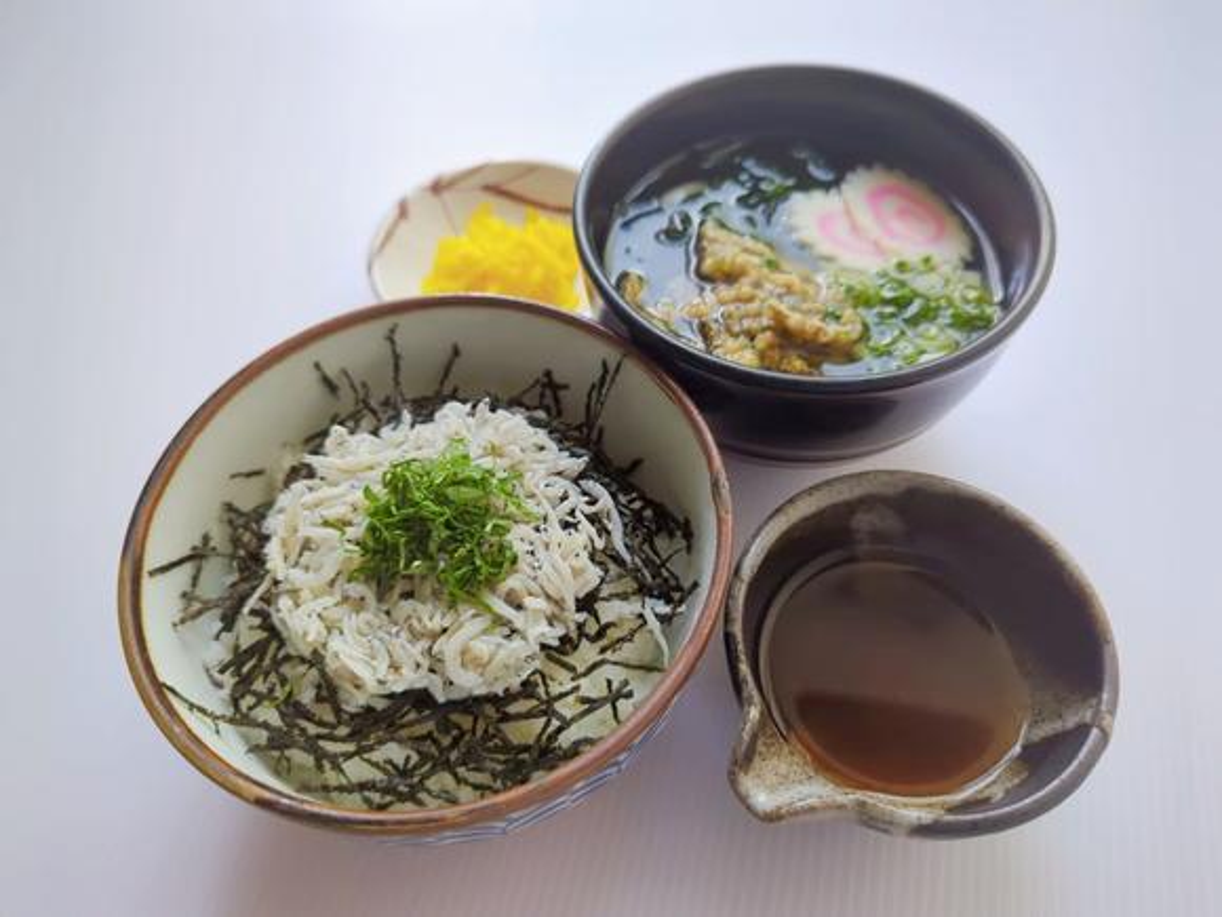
The real-world distance between the yellow pickled radish seen at (508, 260) and the small round plate seen at (451, 218) is approximately 0.057 metres.
Measured from the camera, the point at (1142, 587) is 0.412 metres away.
The small round plate is at a depth of 0.497 metres.
The yellow pickled radish and the shirasu rice bowl seen at (414, 635) differ in depth, and the closer of them is the shirasu rice bowl.
Given the point at (1214, 49) and the small ceramic pitcher, the farther one from the lens is the point at (1214, 49).
The point at (1033, 211) is at a depth of 0.414 metres.
From the lens, the point at (500, 36) is about 0.575 metres away.
The shirasu rice bowl seen at (414, 635) and the small ceramic pitcher seen at (1012, 603) are 0.157 metres apart.
